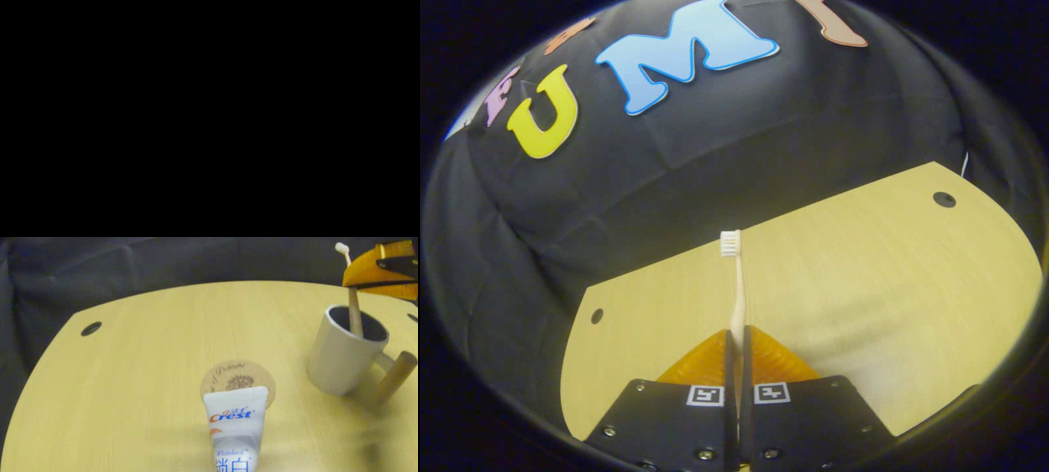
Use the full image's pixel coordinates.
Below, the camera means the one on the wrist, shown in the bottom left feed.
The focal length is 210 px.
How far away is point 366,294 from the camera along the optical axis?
494 millimetres

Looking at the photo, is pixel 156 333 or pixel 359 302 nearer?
pixel 156 333

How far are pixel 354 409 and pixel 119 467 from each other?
313 mm

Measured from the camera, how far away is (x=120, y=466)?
19.9 cm

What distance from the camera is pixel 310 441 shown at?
19.3 centimetres

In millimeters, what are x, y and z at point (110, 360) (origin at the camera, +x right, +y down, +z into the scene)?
(-181, 2, 355)

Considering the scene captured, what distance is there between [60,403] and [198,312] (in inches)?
13.27

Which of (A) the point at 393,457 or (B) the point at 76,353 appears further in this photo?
(B) the point at 76,353

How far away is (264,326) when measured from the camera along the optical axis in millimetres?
380

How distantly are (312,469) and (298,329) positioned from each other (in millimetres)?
279

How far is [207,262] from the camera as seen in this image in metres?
0.600

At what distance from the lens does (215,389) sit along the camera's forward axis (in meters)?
0.271

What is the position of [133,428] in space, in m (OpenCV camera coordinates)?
(-0.100, 0.101, 0.240)

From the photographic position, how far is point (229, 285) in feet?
1.838

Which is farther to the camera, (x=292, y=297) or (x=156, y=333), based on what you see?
(x=292, y=297)

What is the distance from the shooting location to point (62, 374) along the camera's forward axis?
0.348m

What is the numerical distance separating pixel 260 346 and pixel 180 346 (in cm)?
13.3
